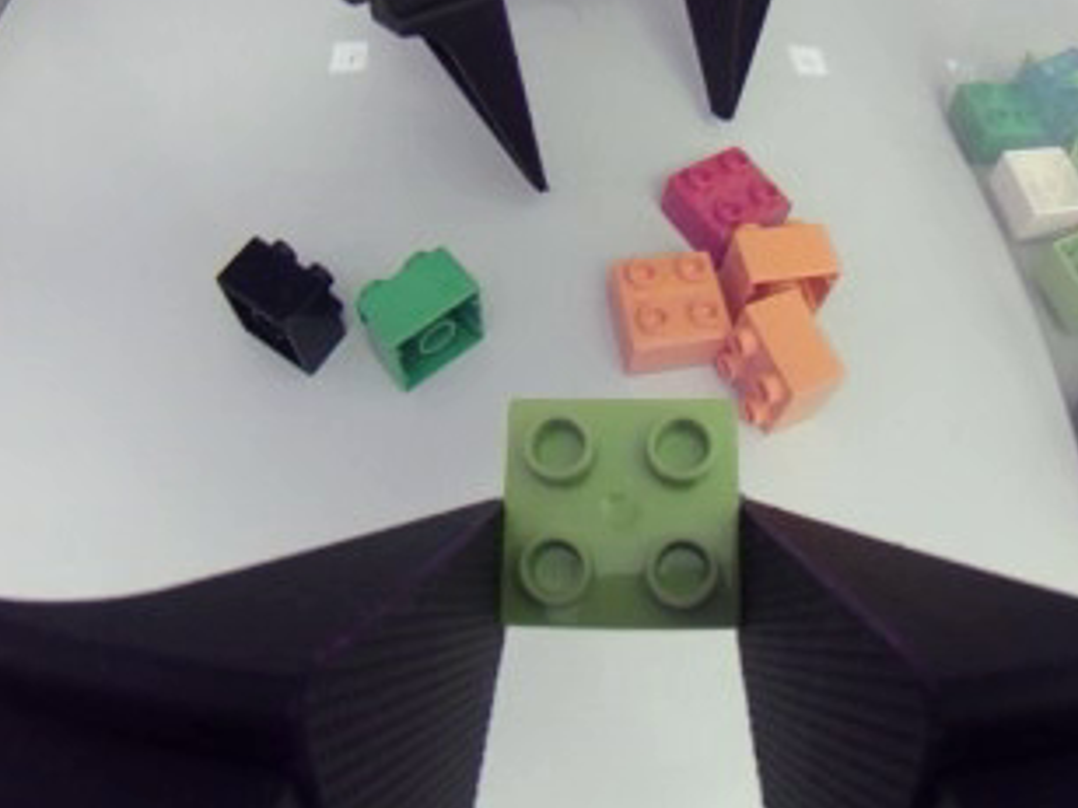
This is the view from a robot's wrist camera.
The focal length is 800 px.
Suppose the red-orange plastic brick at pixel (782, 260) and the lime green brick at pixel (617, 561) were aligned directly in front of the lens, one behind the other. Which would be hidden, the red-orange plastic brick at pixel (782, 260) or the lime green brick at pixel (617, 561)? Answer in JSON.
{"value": "the red-orange plastic brick"}
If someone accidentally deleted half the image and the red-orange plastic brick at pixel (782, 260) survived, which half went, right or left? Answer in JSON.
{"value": "left"}
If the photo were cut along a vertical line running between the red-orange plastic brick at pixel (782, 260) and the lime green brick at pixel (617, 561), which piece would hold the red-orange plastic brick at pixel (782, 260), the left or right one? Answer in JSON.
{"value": "right"}
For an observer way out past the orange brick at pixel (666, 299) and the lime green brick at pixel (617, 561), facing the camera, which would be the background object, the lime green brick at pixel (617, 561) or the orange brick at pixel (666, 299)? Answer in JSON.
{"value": "the lime green brick"}
